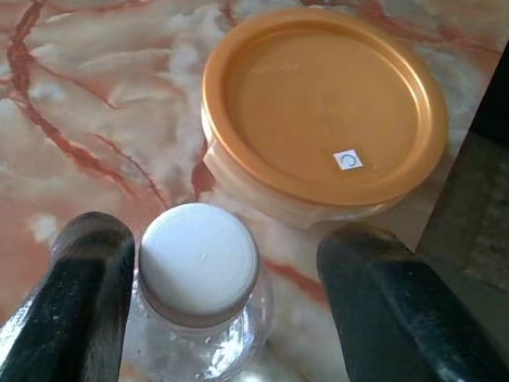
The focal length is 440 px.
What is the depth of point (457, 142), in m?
0.292
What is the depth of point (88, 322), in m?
0.064
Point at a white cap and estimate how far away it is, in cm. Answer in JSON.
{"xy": [199, 262], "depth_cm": 9.9}
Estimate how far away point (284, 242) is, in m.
0.249
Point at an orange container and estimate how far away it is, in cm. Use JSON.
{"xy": [323, 110], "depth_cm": 22.9}
